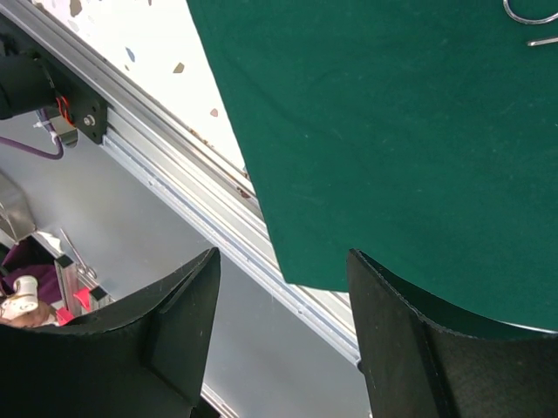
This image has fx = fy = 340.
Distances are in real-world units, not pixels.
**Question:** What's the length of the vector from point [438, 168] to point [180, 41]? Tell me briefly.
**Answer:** Between point [438, 168] and point [180, 41], the distance is 9.4 inches.

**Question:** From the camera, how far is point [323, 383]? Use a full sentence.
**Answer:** Seen from the camera, point [323, 383] lies at a depth of 17.9 inches.

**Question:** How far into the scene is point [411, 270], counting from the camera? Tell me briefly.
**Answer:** The image puts point [411, 270] at a depth of 11.3 inches.

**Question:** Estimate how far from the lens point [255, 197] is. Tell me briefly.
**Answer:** The z-distance from the camera to point [255, 197] is 13.8 inches.

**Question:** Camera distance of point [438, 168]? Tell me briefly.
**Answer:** The camera sees point [438, 168] at a depth of 9.2 inches.

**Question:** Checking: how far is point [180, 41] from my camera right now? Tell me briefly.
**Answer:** The distance between the lens and point [180, 41] is 11.7 inches.

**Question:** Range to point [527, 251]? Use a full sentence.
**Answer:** Seen from the camera, point [527, 251] lies at a depth of 9.0 inches.

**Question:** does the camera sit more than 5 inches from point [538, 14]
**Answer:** yes

